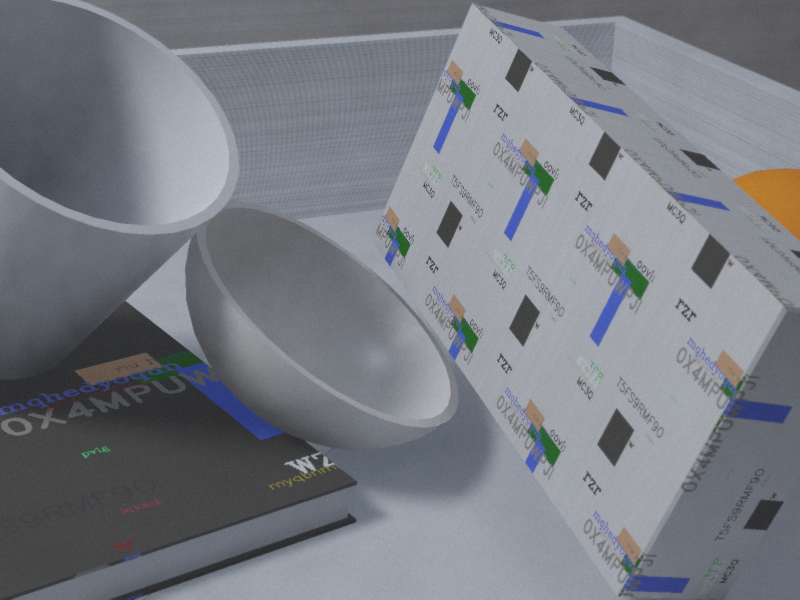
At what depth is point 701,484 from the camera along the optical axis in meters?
0.34

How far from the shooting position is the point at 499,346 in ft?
1.35

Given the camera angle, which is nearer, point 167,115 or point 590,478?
point 590,478

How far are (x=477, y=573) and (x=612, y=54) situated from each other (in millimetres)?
321

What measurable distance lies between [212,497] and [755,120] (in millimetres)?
271

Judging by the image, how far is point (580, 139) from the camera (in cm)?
39.2

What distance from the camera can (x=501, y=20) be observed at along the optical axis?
443 mm

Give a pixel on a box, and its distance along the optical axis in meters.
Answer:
(605,304), 0.374 meters

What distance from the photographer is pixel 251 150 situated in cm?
59.3

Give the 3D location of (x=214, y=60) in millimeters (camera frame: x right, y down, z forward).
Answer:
(-71, -92, 573)

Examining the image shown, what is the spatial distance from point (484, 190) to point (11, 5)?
0.14m

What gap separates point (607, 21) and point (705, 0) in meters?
0.41

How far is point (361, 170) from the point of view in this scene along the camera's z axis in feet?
2.02

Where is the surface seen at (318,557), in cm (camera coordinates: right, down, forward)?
(-2.1, 6.6, 38.6)

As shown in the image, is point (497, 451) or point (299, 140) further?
point (299, 140)

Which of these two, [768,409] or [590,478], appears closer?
[768,409]

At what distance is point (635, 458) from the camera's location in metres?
0.36

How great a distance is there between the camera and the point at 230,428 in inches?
16.59
